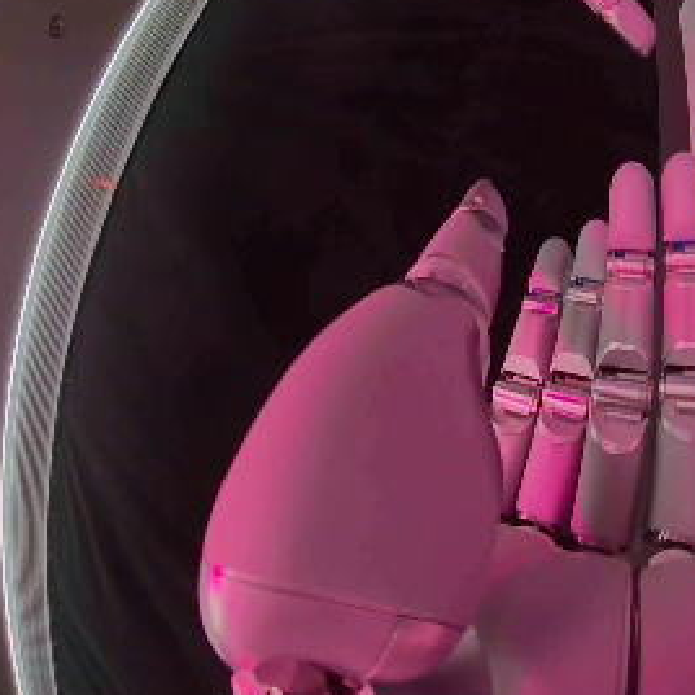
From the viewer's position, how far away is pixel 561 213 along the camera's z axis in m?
0.561

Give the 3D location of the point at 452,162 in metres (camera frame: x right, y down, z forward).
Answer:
(0.209, -0.313, 0.671)

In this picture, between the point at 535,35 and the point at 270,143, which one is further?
the point at 270,143

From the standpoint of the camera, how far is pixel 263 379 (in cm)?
80.9

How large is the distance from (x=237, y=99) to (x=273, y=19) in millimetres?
279

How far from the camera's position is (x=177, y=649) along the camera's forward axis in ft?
2.802

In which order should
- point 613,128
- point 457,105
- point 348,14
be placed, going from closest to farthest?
point 613,128
point 457,105
point 348,14

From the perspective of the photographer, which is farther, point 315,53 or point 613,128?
point 315,53

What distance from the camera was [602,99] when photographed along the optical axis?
1.740 ft

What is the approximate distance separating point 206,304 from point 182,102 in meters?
0.690

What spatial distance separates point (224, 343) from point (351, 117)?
53.8cm

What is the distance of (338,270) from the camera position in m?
0.758

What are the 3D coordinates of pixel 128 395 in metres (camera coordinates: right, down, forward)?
(-0.692, 0.125, 1.023)

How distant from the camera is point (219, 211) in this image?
93.9 cm

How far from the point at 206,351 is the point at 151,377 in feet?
0.773

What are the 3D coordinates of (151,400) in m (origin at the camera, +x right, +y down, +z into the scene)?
(-0.575, 0.127, 0.971)

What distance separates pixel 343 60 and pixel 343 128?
0.192 metres

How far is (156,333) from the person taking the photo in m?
0.988

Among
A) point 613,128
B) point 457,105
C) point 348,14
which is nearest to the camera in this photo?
point 613,128

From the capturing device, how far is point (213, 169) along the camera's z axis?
97.9cm

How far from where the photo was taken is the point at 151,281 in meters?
1.029

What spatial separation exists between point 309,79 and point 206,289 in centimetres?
53.2
